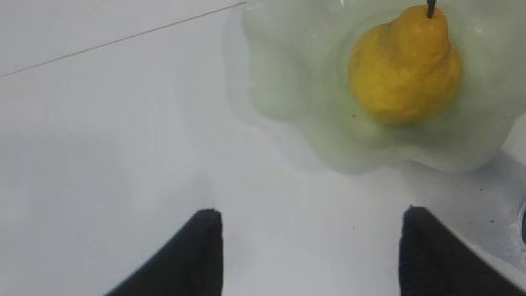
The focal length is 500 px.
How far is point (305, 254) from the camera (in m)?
0.332
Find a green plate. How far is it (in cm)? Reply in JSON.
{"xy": [281, 59], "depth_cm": 36.7}
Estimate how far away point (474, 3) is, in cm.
37.8
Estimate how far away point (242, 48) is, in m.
0.413
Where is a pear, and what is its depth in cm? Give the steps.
Location: (407, 69)
Edges: (348, 86), (456, 48)
Size in pixels = sqrt((456 - 348)**2 + (86 - 48)**2) = 114 px
Actual size ~ 7.4 cm
Depth = focal length * actual size / size in pixels = 500 * 7.4 / 114 = 32.5 cm
